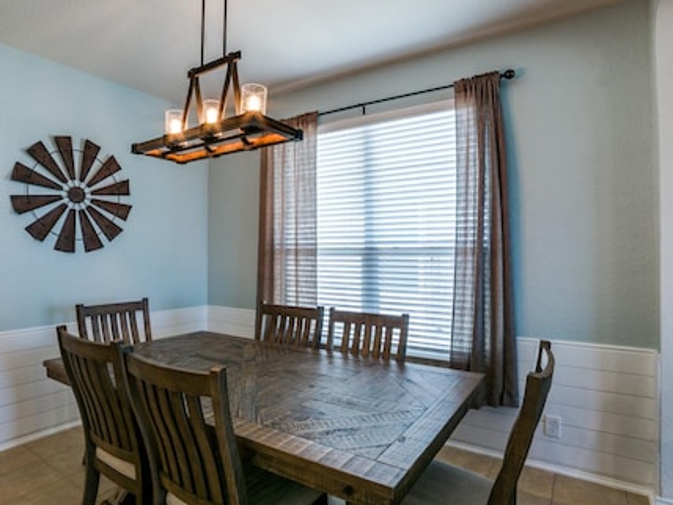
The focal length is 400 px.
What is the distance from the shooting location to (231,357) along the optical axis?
209 cm

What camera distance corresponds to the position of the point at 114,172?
3.13m

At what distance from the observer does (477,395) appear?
1760 millimetres

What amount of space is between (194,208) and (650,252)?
11.3 feet

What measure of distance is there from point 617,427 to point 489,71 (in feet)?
7.19

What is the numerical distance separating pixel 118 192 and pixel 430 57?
258 cm

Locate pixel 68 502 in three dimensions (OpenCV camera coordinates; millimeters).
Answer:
(-1384, 1287, 2016)

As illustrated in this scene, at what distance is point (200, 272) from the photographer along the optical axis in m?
3.88

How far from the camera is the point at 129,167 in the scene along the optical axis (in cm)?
327

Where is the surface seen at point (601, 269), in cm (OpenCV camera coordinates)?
(147, 10, 235)

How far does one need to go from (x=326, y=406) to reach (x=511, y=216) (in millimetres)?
1725

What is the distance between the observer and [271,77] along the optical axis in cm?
318

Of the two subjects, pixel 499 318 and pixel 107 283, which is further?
pixel 107 283

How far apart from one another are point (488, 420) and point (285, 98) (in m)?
2.92

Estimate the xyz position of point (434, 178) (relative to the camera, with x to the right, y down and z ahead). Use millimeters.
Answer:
(656, -501, 2775)

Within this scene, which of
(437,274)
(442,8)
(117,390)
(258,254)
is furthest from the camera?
(258,254)

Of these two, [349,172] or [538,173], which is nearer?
[538,173]

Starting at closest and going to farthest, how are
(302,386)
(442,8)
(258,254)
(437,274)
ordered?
(302,386)
(442,8)
(437,274)
(258,254)

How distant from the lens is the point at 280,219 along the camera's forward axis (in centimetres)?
329

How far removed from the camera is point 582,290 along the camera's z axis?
2392mm

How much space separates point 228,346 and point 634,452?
227 cm

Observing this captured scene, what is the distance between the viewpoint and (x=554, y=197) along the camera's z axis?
2.46 m

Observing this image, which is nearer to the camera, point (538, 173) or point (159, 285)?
point (538, 173)
